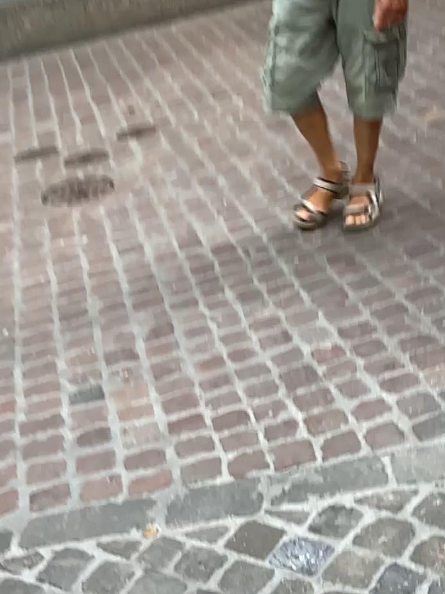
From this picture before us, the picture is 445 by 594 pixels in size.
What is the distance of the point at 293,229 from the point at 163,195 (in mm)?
870

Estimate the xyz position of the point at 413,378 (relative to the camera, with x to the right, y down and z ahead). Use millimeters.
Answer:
(462, 195, 2449)

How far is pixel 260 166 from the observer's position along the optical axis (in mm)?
4340

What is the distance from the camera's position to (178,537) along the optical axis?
82.2 inches

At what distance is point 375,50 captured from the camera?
3069 mm

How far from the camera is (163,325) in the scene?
306 centimetres

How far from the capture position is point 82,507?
7.40 feet

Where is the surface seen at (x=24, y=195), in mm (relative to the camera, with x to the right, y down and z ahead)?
(-885, -451, 4756)

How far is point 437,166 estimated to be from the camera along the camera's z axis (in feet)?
12.5

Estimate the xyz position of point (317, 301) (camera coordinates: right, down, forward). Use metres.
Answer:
(0.28, 0.01, 2.98)

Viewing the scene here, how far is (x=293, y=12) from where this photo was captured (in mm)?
3104

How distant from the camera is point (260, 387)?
258 cm

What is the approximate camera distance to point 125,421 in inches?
101
